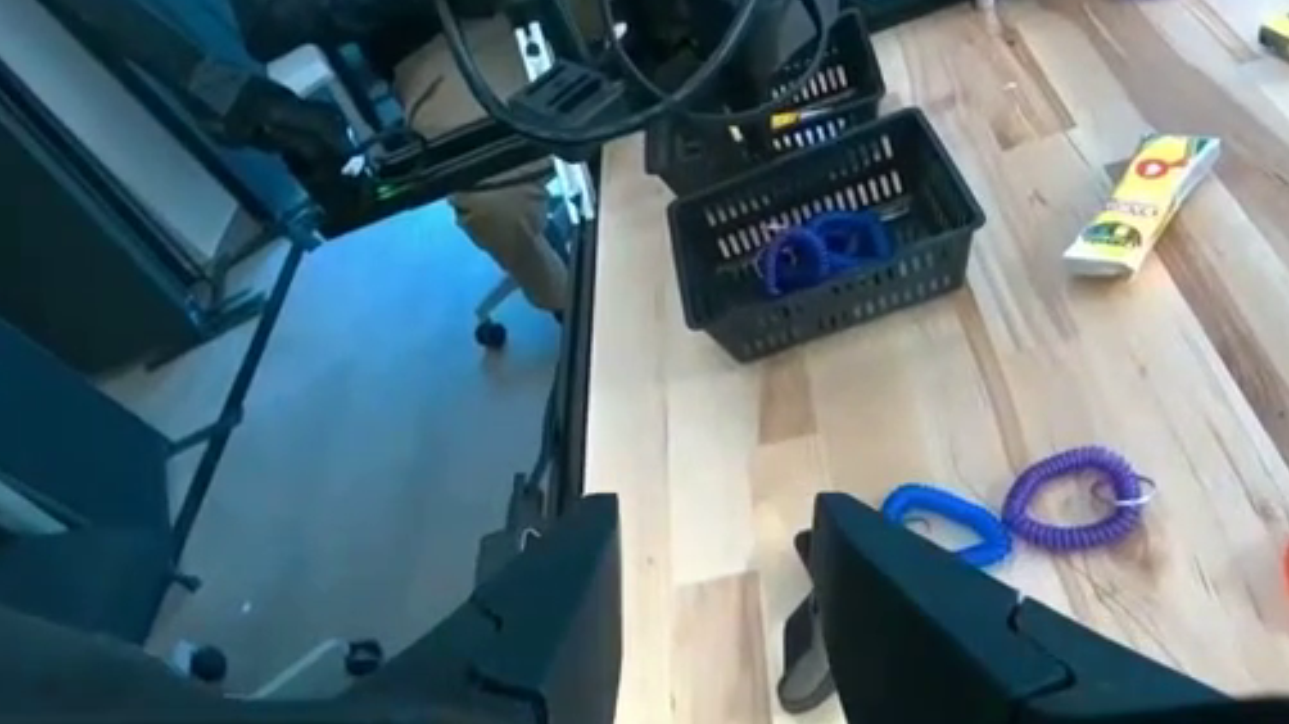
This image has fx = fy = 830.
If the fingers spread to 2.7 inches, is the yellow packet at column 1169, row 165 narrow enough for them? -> yes
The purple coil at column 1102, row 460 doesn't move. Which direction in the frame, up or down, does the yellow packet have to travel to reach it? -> down
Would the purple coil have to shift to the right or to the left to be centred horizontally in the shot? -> left
